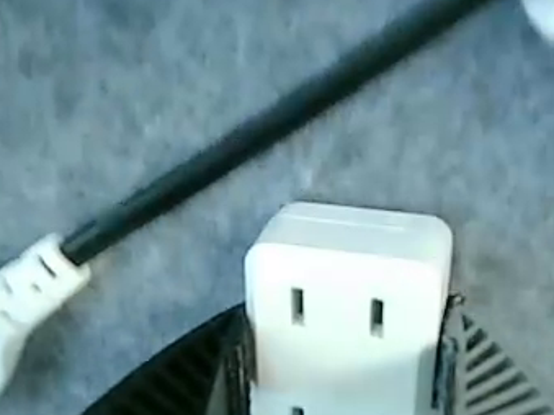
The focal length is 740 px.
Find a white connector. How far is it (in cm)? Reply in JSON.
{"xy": [347, 283], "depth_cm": 12.0}
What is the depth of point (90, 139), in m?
0.139
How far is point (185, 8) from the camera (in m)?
0.128
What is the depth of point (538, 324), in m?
0.159
